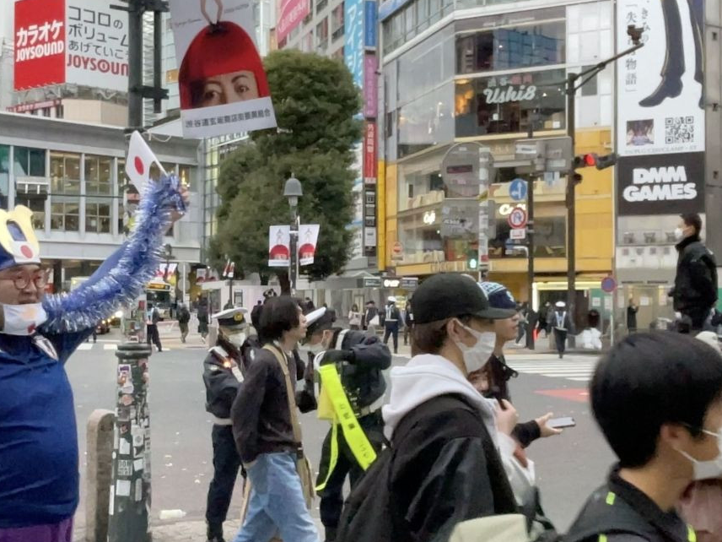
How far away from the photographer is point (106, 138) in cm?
5280

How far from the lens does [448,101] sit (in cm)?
4118

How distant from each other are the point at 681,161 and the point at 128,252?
37.5 meters

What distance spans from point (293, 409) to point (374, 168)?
4530 centimetres

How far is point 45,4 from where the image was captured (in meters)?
38.3

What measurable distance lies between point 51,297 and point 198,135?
3235 mm

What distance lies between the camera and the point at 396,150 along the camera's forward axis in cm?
4807

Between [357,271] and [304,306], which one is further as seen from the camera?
[357,271]

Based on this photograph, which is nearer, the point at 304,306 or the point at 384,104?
the point at 304,306

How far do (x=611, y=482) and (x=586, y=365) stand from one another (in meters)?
22.3

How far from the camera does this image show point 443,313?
8.77 feet

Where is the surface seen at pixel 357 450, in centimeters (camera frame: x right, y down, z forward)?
(-2, 106, 525)

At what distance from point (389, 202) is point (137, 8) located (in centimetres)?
4285

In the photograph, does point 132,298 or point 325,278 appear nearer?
point 132,298

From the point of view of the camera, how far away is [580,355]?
92.0 ft

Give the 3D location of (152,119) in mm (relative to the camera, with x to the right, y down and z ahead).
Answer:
(-2079, -1508, 8773)

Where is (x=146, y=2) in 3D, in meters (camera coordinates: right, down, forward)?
(-1.57, -1.96, 6.43)

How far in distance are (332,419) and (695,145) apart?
35.8 meters

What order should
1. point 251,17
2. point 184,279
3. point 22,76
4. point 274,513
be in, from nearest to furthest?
point 274,513
point 251,17
point 22,76
point 184,279

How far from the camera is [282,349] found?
5422 millimetres

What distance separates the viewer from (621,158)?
38.3 metres

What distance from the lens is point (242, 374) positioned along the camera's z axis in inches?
250

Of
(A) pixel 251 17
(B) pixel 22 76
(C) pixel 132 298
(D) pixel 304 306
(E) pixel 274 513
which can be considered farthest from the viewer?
(B) pixel 22 76
